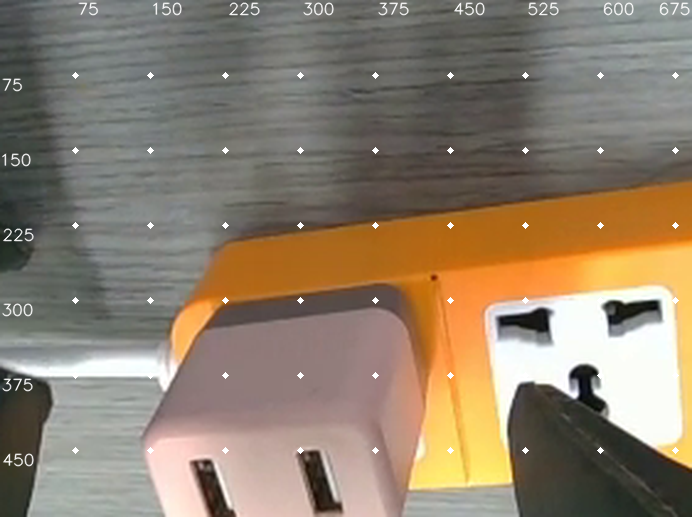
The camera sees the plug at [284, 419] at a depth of 14.6 cm.
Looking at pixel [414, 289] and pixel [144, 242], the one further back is pixel [144, 242].
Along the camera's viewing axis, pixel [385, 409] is 15.0 cm out.
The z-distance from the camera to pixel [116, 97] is 21.0 cm.
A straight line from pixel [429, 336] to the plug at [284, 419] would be 4.7 cm long.
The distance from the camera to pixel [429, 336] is 18.5 cm.
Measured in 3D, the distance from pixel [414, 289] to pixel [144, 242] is 7.3 cm.
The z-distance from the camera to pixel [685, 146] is 19.6 cm.
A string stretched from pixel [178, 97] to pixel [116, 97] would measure 1.4 cm.
